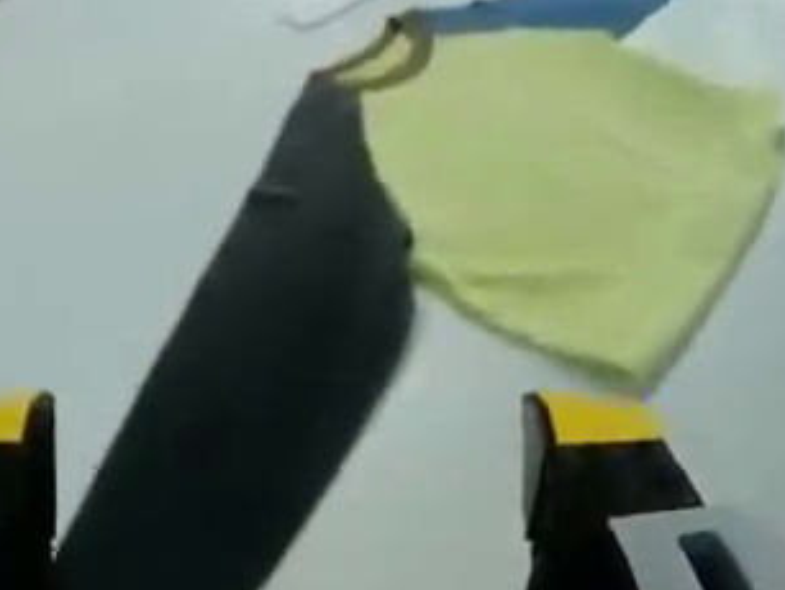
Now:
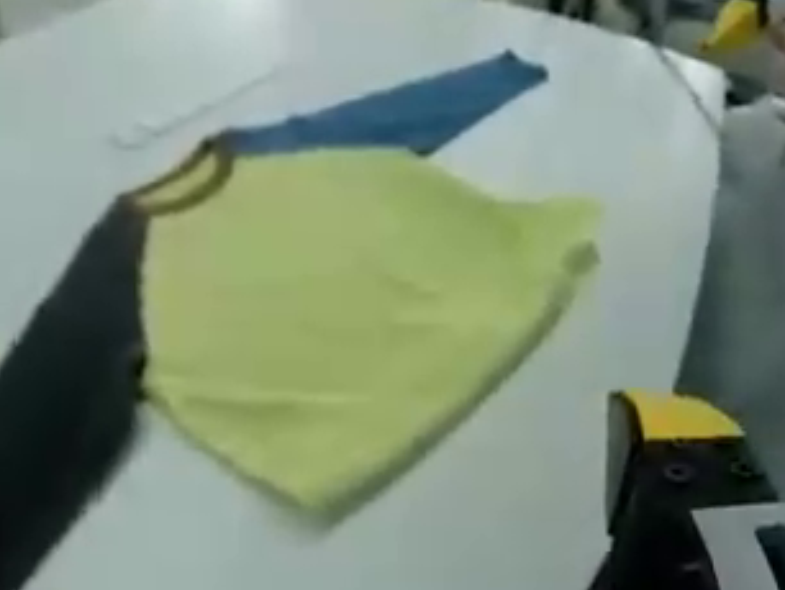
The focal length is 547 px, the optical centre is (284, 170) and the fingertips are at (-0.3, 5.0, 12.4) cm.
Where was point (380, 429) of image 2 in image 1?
[667, 295]
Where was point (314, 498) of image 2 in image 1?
[637, 365]
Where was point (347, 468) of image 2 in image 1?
[656, 333]
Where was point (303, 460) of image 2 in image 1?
[614, 329]
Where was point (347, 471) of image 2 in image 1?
[656, 337]
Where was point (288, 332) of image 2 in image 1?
[550, 201]
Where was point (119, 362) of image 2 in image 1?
[380, 241]
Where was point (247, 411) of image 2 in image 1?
[530, 284]
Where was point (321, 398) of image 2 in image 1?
[602, 267]
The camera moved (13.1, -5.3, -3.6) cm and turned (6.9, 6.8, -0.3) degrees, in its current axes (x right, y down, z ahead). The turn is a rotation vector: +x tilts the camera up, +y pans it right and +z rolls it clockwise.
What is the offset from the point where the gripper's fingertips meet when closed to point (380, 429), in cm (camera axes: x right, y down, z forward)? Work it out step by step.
Match in image 1: (667, 295)
Lens distortion: too large to triangulate
Estimated depth ≈ 29.9 cm
Right of the camera ≈ 5.8 cm
Down from the camera ≈ 15.6 cm
Offset = (right, down, depth) - fingertips = (5.8, 15.6, 29.9) - (-0.3, 5.0, 12.4) = (6.1, 10.6, 17.5) cm
Between the fingers? no
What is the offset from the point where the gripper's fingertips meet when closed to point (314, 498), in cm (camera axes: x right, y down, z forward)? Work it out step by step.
Match in image 1: (637, 365)
Lens distortion: too large to triangulate
Estimated depth ≈ 25.7 cm
Right of the camera ≈ 1.6 cm
Down from the camera ≈ 17.8 cm
Offset = (right, down, depth) - fingertips = (1.6, 17.8, 25.7) - (-0.3, 5.0, 12.4) = (1.9, 12.8, 13.3) cm
Between the fingers? no
